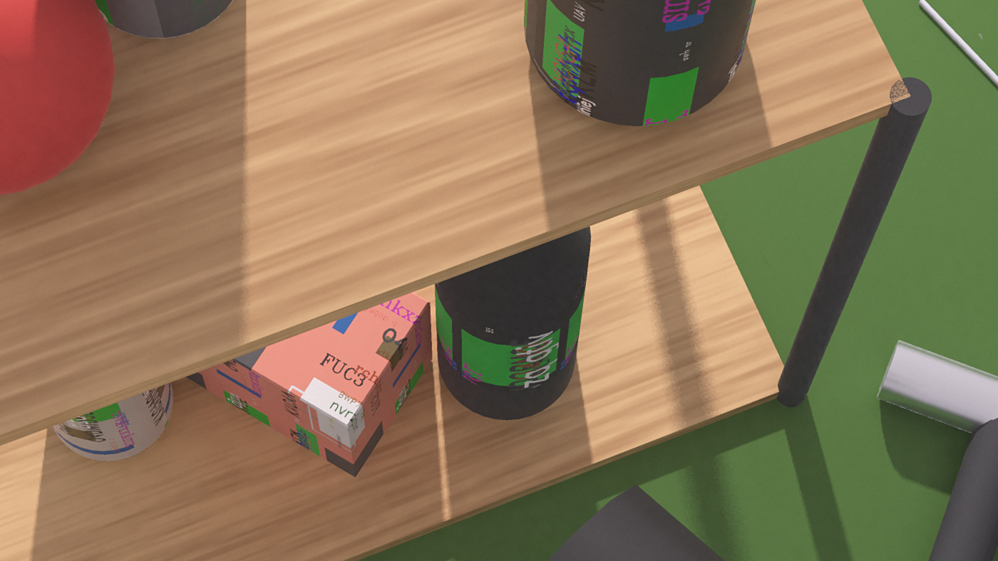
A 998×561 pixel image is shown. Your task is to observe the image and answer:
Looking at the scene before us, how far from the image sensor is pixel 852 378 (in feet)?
3.484

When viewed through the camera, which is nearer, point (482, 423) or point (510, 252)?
point (510, 252)

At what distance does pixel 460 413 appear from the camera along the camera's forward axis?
104.4 cm

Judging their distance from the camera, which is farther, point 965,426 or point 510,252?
point 965,426

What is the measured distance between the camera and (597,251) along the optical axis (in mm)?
1071

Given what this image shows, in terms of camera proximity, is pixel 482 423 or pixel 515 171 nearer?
pixel 515 171

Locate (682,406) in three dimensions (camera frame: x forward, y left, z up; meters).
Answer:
(1.047, -0.079, -0.054)

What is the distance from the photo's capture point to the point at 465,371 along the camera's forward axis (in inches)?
39.37

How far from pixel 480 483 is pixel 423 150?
298 mm

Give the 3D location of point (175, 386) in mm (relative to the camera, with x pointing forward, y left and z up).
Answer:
(1047, 139, -46)

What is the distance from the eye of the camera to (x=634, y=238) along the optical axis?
1.074m

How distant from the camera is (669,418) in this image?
1045 millimetres

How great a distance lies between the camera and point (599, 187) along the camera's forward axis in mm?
761

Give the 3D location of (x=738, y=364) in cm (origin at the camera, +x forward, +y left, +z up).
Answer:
(105.4, -10.4, -3.6)

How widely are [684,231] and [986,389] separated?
0.486ft

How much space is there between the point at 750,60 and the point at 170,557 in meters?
0.376

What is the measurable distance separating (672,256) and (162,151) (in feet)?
1.177

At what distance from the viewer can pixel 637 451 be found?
104.8cm

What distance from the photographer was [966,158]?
1099mm

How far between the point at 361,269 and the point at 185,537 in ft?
1.012

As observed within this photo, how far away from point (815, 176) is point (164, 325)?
1.421ft
